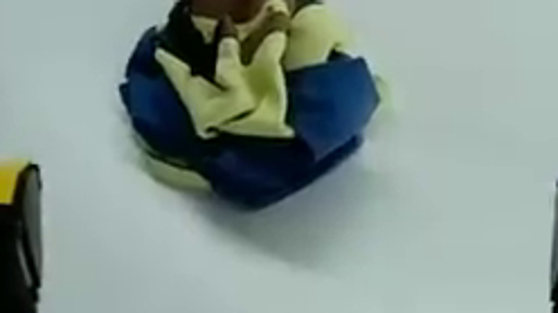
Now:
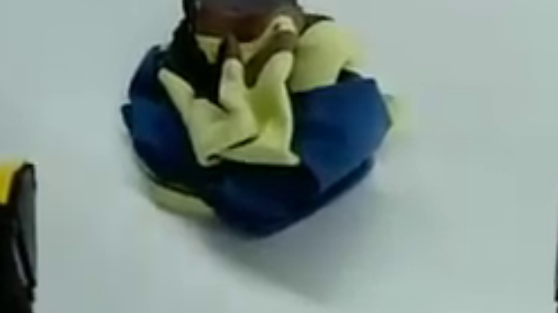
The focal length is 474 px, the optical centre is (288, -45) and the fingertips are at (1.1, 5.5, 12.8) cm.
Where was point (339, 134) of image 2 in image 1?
[331, 109]
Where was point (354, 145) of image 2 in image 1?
[344, 120]
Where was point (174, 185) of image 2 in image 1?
[171, 160]
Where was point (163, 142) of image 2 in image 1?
[160, 119]
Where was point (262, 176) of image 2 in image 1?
[258, 148]
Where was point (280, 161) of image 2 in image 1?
[275, 133]
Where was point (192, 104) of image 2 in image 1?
[188, 82]
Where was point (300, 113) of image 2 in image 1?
[293, 89]
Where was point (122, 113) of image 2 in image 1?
[120, 92]
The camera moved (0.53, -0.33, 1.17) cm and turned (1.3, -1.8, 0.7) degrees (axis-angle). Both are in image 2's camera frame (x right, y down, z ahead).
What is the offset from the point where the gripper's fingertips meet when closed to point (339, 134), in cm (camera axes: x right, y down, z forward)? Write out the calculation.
Match in image 1: (331, 109)
Lens distortion: too large to triangulate
Depth ~ 19.8 cm
Right of the camera ~ 2.3 cm
Down from the camera ~ 7.9 cm
Offset = (right, down, depth) - fingertips = (2.3, 7.9, 19.8) - (1.1, 5.5, 12.8) = (1.2, 2.4, 7.0) cm
Between the fingers? no
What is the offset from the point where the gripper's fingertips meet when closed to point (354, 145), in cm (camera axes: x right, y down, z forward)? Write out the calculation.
Match in image 1: (344, 120)
Lens distortion: too large to triangulate
Depth ~ 19.7 cm
Right of the camera ~ 2.9 cm
Down from the camera ~ 8.4 cm
Offset = (right, down, depth) - fingertips = (2.9, 8.4, 19.7) - (1.1, 5.5, 12.8) = (1.8, 2.9, 6.9) cm
Between the fingers? no
